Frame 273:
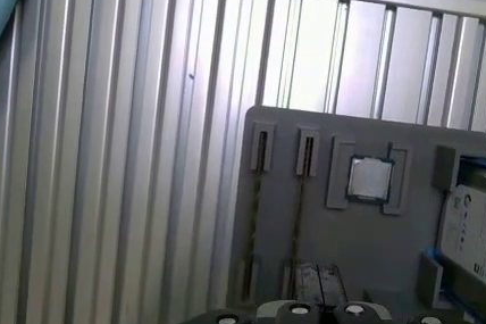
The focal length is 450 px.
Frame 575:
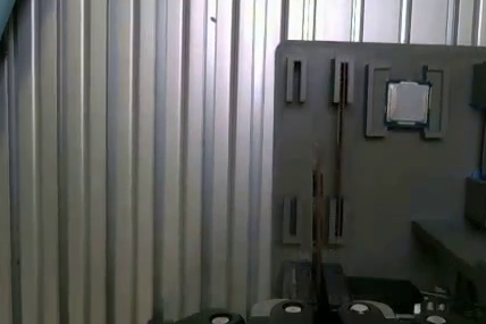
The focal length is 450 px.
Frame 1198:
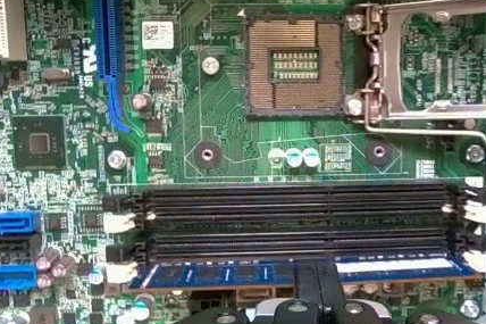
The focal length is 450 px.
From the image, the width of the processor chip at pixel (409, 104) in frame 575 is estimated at 3.2 centimetres.
